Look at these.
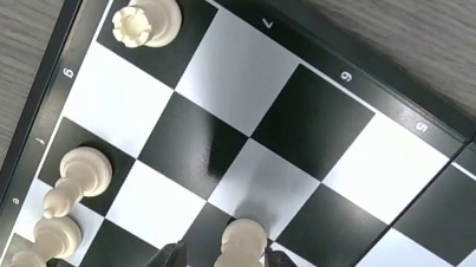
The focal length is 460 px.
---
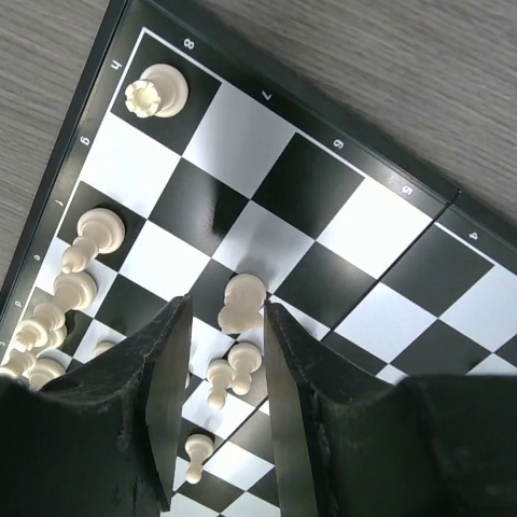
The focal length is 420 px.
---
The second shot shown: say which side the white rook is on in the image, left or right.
left
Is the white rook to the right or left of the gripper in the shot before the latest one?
left
